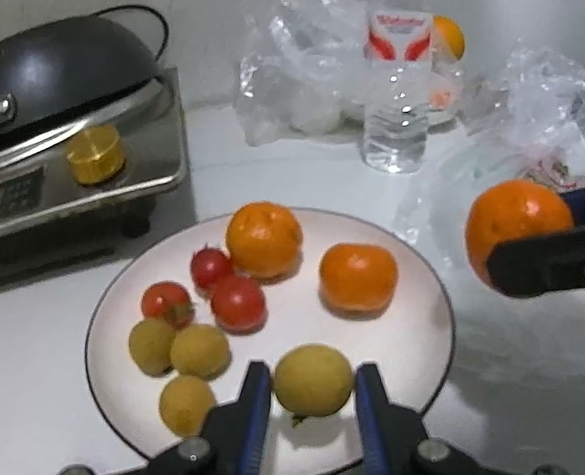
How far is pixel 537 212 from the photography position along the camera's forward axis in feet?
0.387

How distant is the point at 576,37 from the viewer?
0.689 metres

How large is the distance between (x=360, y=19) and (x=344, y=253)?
0.266 metres

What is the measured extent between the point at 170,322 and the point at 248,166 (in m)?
0.238

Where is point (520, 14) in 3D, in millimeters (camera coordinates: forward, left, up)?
(645, -471, 491)

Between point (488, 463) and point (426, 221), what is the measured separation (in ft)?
0.566

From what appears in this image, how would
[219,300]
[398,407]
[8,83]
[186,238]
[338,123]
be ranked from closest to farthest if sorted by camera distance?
[398,407]
[219,300]
[186,238]
[8,83]
[338,123]

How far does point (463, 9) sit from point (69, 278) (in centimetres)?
77.4

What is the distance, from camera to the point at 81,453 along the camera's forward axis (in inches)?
5.88

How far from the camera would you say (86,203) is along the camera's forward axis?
228 millimetres

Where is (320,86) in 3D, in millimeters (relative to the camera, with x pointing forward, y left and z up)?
(398, -28, 160)

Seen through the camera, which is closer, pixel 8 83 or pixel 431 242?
pixel 431 242

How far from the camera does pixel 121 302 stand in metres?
0.198

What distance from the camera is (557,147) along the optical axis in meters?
0.302

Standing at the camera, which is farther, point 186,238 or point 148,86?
point 148,86

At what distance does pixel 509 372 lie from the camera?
17.2cm

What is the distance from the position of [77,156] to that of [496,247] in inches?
9.09

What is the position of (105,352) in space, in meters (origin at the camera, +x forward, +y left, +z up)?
(0.169, 0.090, -0.053)

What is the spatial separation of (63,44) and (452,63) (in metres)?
0.453

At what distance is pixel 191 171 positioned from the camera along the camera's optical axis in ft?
1.314

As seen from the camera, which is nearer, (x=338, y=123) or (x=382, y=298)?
(x=382, y=298)

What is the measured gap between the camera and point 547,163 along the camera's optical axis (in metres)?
0.313

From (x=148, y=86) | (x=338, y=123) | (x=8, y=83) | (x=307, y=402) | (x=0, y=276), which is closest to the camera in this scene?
(x=307, y=402)
